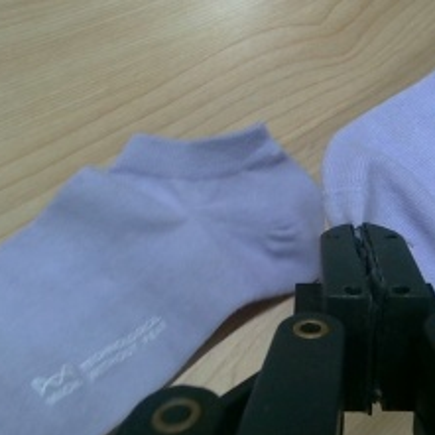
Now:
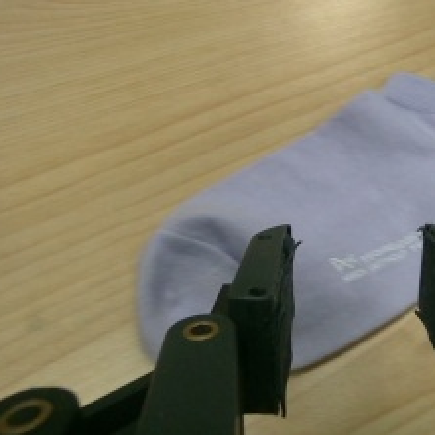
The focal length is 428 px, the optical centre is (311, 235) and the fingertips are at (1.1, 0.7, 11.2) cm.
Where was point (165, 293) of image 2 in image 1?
out of view
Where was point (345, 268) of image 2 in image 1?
[48, 389]
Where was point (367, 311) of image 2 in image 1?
[75, 434]
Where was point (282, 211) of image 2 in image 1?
out of view
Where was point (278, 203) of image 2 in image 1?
out of view
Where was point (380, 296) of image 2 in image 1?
[95, 410]
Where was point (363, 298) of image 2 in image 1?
[70, 419]
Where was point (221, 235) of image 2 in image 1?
out of view
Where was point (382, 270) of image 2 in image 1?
[103, 376]
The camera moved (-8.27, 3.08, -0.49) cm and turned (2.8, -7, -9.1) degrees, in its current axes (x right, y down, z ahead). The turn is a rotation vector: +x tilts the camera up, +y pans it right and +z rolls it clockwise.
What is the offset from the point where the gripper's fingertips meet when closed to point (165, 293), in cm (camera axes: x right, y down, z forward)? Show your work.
Match in image 1: out of view, so can't triangulate
Depth ≈ 14.0 cm
Right of the camera = (x - centre x) · depth / focal length = (165 - 311) · 14.0 / 428 = -4.8 cm
Down from the camera = (y - centre y) · depth / focal length = (293 - 235) · 14.0 / 428 = 1.9 cm
From the fingertips = (right, down, depth) - fingertips = (-4.8, 1.9, 14.0) - (1.1, 0.7, 11.2) = (-5.9, 1.2, 2.8) cm
Would closing now pinch that exact spot? no
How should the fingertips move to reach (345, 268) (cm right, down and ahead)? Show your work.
Match in image 1: (48, 389)
Lens distortion: small
Without the rotation = (48, 389) rotated by (-2.8, 7, 9.1) degrees = (91, 364)
Parallax in x = 91 - 345 = -254 px
Pixels from centre = 91 - 311 = -220 px
Depth = (focal length · move right - pixels from centre · move ahead) / parallax = (428 · (-8.27) - (-220) · (-0.49)) / (-254) = (-3539.56 - 107.8) / (-254) = -3647.36 / (-254) = 14.4 cm
Right of the camera = (x - centre x) · depth / focal length = (345 - 311) · 14.4 / 428 = 1.1 cm
Down from the camera = (y - centre y) · depth / focal length = (268 - 235) · 14.4 / 428 = 1.1 cm
From the fingertips = (right, down, depth) - fingertips = (1.1, 1.1, 14.4) - (1.1, 0.7, 11.2) = (0.0, 0.4, 3.2) cm
Would closing now pinch that exact spot? no
